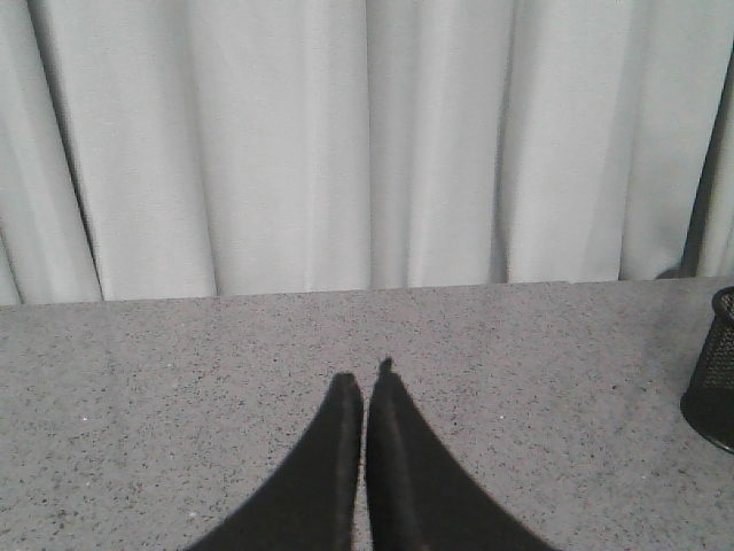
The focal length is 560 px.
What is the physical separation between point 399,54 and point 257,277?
26.3 cm

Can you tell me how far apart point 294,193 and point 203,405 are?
0.712 feet

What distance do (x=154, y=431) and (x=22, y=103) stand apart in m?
0.283

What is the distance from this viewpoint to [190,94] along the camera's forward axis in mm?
504

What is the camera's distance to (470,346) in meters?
0.511

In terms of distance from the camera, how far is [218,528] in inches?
2.51

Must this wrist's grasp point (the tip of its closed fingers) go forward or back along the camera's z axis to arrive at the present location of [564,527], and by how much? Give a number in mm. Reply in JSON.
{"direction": "forward", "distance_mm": 230}

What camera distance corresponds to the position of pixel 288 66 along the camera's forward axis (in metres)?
0.502

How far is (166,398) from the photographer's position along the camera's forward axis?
433mm

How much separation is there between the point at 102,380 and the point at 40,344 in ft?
0.270

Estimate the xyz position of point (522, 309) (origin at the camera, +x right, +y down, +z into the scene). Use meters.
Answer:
(0.156, 0.057, 0.570)

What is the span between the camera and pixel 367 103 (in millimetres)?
505

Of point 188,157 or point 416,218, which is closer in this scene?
point 188,157

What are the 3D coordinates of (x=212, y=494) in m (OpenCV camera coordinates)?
(-0.097, 0.151, 0.357)

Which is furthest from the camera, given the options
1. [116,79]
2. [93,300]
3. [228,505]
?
[93,300]

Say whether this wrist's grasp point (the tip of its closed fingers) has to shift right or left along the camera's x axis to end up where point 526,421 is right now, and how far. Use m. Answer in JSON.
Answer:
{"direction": "right", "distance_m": 0.120}

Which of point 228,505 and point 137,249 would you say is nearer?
point 228,505

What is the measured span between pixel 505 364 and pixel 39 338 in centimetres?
40.3

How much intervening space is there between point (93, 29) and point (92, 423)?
0.980 feet

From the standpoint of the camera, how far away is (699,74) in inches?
22.75

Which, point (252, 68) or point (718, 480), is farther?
point (252, 68)

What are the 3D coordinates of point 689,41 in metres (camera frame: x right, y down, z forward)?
(0.317, -0.207, 0.562)

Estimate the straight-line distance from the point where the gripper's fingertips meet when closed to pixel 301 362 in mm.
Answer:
371

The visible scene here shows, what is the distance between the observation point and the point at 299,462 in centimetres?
7.9

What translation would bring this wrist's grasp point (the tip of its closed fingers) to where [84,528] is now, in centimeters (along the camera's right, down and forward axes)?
(-16.5, 12.8, 21.7)

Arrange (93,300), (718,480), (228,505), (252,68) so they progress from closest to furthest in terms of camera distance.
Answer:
(228,505), (718,480), (252,68), (93,300)

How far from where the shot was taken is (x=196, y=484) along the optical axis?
363 millimetres
